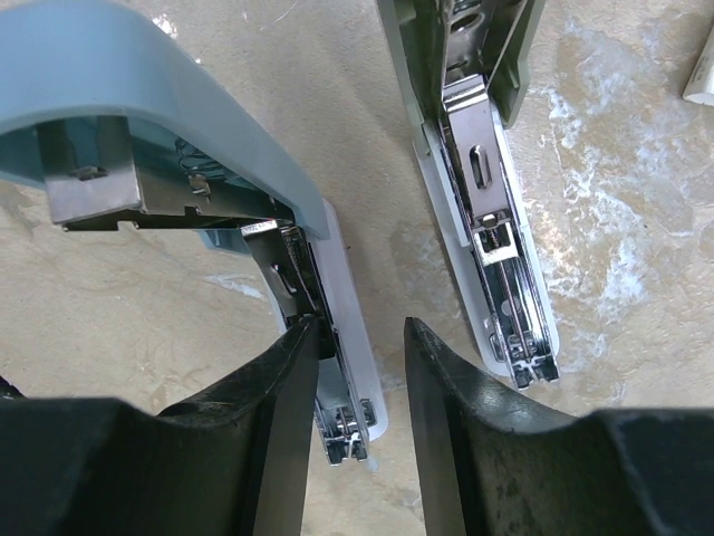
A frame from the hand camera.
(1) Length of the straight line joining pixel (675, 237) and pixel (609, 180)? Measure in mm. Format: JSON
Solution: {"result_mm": 34}
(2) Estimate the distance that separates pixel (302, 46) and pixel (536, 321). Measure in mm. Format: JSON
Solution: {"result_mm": 121}
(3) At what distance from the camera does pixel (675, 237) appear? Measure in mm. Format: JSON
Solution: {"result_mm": 158}
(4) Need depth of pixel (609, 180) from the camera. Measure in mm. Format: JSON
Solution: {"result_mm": 153}
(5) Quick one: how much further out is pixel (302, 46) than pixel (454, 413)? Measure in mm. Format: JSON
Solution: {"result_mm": 75}
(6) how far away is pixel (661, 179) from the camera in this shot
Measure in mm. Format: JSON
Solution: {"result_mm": 152}
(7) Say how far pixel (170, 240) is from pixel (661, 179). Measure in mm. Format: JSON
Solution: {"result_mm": 182}
